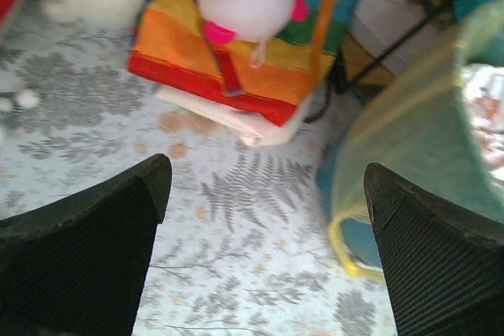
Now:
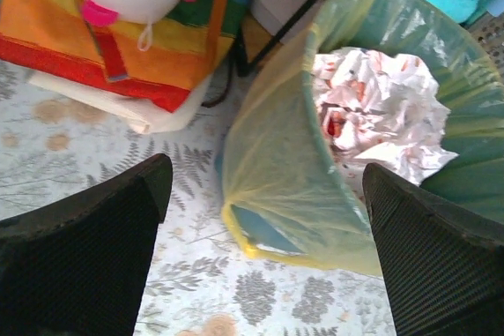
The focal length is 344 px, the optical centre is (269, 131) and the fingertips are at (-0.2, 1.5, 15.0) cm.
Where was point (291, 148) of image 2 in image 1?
[435, 163]
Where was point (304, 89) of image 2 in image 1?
[457, 105]
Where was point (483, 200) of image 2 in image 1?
out of view
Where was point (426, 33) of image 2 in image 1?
out of view
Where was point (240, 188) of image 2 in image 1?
[357, 203]
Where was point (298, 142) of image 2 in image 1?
[446, 158]
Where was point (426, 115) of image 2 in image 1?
out of view
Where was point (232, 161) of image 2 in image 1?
[346, 176]
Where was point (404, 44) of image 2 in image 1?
out of view
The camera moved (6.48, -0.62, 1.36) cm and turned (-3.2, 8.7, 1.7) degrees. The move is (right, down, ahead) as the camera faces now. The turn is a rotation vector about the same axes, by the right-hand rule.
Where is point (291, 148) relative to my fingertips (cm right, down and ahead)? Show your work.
In image 1: (435, 163)
Lens distortion: small
With the camera's turn undone = (435, 163) rotated by (3.2, -8.7, -1.7) degrees = (375, 138)
Shift in x = 375 - 291 = 84 px
Pixels from centre = 375 - 269 = 106 px
Depth = (focal length · move right - pixels from centre · move ahead) / shift = (344 · 6.48 - 106 · 1.36) / 84 = (2229.12 - 144.16) / 84 = 2084.96 / 84 = 24.8 cm
Right of the camera = (x - centre x) · depth / focal length = (291 - 269) · 24.8 / 344 = 1.6 cm
Down from the camera = (y - centre y) · depth / focal length = (148 - 131) · 24.8 / 344 = 1.2 cm
Offset = (right, down, depth) - fingertips = (1.6, 1.2, 24.8) - (-0.2, 1.5, 15.0) = (1.8, -0.3, 9.8) cm
If I closed now, would that point be between the fingertips? no
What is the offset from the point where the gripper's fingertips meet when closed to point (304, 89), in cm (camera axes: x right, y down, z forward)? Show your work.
In image 1: (457, 105)
Lens distortion: small
With the camera's turn undone = (457, 105) rotated by (3.2, -8.7, -1.7) degrees = (394, 83)
Shift in x = 394 - 304 = 90 px
Pixels from centre = 394 - 269 = 125 px
Depth = (focal length · move right - pixels from centre · move ahead) / shift = (344 · 6.48 - 125 · 1.36) / 90 = (2229.12 - 170) / 90 = 2059.12 / 90 = 22.9 cm
Right of the camera = (x - centre x) · depth / focal length = (304 - 269) · 22.9 / 344 = 2.3 cm
Down from the camera = (y - centre y) · depth / focal length = (89 - 131) · 22.9 / 344 = -2.8 cm
Offset = (right, down, depth) - fingertips = (2.3, -2.8, 22.9) - (-0.2, 1.5, 15.0) = (2.5, -4.3, 7.9) cm
If I closed now, would that point be between the fingertips? no
